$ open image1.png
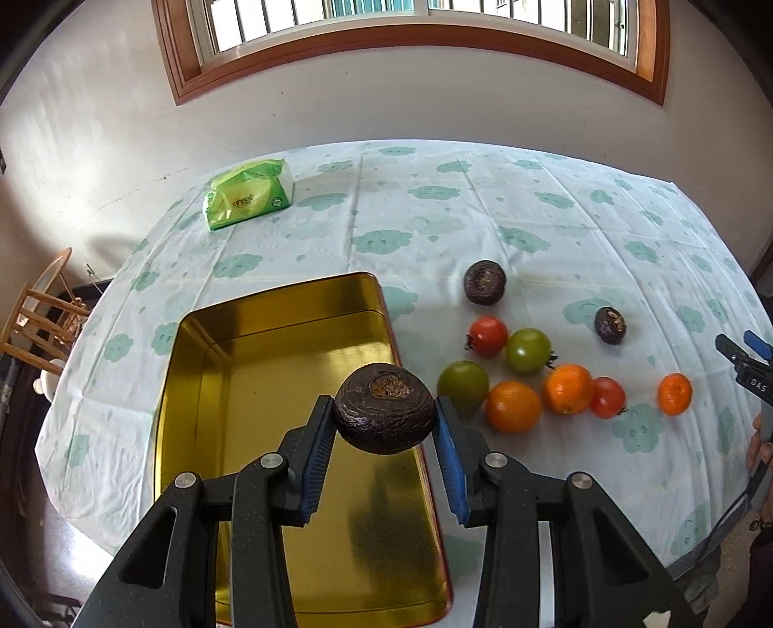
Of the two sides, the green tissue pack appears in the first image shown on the left.
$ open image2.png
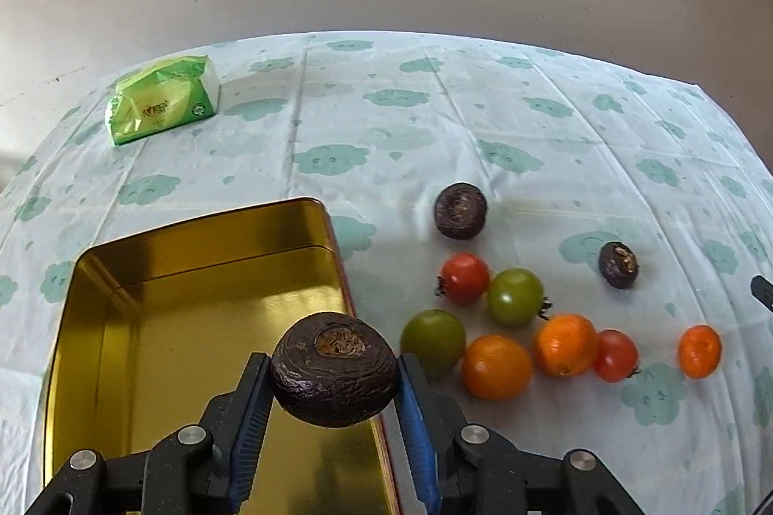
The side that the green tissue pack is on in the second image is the left.
